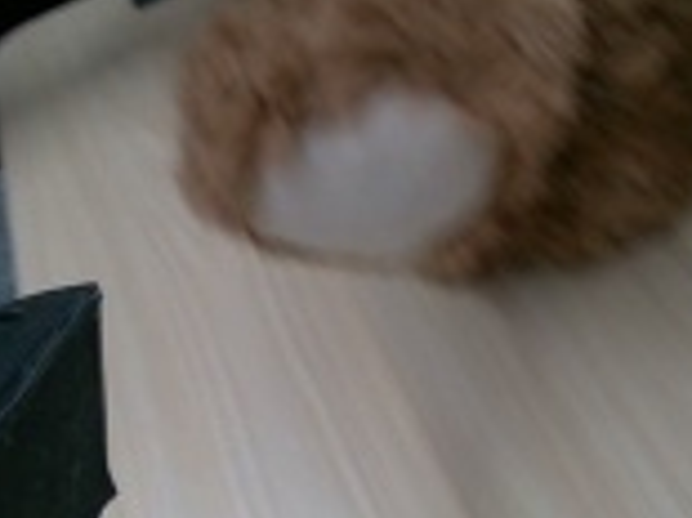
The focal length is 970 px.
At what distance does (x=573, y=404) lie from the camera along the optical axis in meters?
0.246

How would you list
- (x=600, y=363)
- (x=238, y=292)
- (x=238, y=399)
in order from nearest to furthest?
(x=600, y=363) → (x=238, y=399) → (x=238, y=292)

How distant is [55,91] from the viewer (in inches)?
16.97

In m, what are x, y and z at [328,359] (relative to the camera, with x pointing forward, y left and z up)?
(0.279, 0.005, -0.029)

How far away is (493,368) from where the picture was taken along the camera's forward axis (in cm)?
26.1

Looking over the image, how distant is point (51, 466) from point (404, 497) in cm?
16.6

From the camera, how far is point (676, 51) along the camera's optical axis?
9.48 inches

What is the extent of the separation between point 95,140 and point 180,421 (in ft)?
0.520

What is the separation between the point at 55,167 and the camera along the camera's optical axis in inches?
15.26

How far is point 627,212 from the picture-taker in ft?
0.856

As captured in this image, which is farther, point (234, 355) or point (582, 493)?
point (234, 355)

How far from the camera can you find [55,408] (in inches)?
3.40

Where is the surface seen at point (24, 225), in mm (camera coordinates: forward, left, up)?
(366, 122, 13)

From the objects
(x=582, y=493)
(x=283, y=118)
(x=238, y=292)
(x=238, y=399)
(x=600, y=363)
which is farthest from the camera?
(x=238, y=292)

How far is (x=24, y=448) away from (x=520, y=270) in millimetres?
217

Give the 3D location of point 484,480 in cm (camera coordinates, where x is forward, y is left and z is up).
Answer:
(23.8, -3.4, -5.4)

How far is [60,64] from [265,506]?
27.2cm

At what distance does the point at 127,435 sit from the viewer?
0.280 m

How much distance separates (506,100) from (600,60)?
2.29 inches

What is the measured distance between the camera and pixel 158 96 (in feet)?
1.320

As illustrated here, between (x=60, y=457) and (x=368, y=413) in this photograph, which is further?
(x=368, y=413)

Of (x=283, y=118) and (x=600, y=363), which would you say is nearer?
(x=283, y=118)

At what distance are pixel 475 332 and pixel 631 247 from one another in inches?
2.02
